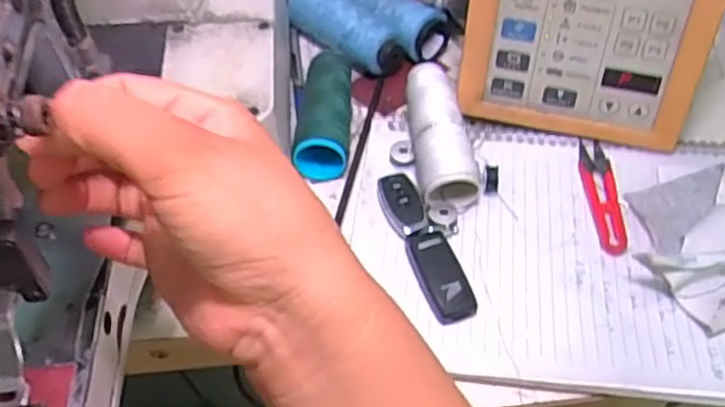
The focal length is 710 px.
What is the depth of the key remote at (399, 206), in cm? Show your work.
Opposite edges: (389, 174), (413, 234)
True size ~ 4.6 cm
Size in pixels = sqrt((413 - 389)**2 + (234 - 174)**2) = 65 px
Depth = focal length * true size / size in pixels = 710 * 4.6 / 65 = 50.2 cm
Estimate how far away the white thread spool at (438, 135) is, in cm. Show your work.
Opposite edges: (420, 63), (456, 208)
True size ~ 11.2 cm
Size in pixels = sqrt((456 - 420)**2 + (208 - 63)**2) = 149 px
Depth = focal length * true size / size in pixels = 710 * 11.2 / 149 = 53.4 cm
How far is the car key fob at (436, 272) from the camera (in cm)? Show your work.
Opposite edges: (418, 232), (459, 321)
True size ~ 6.5 cm
Size in pixels = sqrt((459 - 418)**2 + (321 - 232)**2) = 98 px
Depth = focal length * true size / size in pixels = 710 * 6.5 / 98 = 47.1 cm
